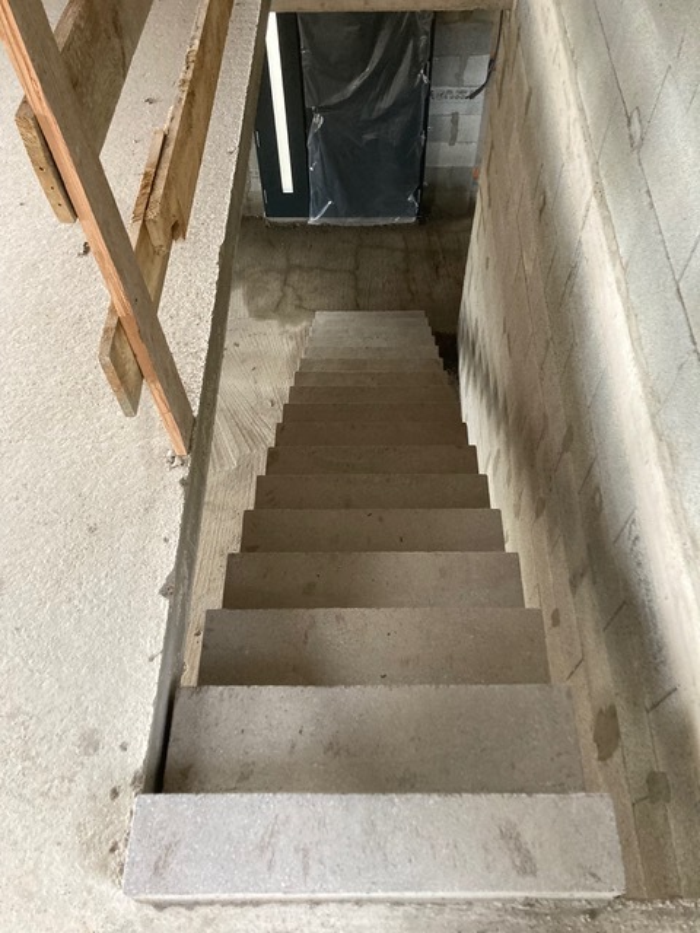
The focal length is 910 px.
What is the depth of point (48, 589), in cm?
246.1
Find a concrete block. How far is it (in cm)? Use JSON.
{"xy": [352, 852], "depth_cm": 197.3}
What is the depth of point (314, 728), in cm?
230.3
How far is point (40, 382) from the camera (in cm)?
293.7
